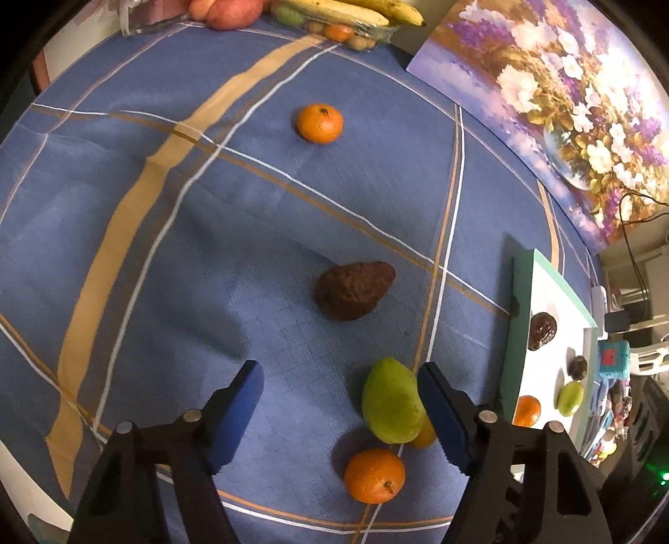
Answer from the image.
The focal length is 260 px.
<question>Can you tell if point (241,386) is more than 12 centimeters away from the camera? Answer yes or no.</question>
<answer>No</answer>
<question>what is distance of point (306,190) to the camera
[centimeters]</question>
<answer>It's roughly 16.7 centimeters from the lens.</answer>
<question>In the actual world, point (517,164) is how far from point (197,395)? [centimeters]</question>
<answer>roughly 48.6 centimeters</answer>
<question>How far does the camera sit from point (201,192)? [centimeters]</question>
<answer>Roughly 14.2 centimeters.</answer>
